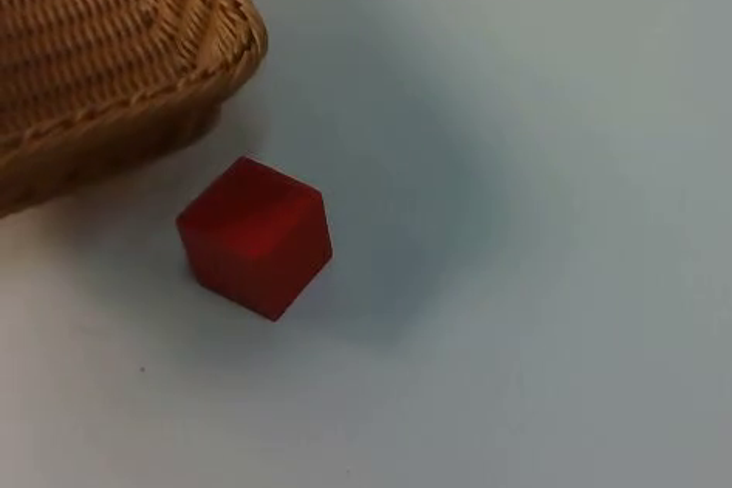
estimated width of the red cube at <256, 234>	6.7 cm
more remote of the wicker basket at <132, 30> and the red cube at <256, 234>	the wicker basket
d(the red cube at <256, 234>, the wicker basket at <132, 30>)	18.8 cm
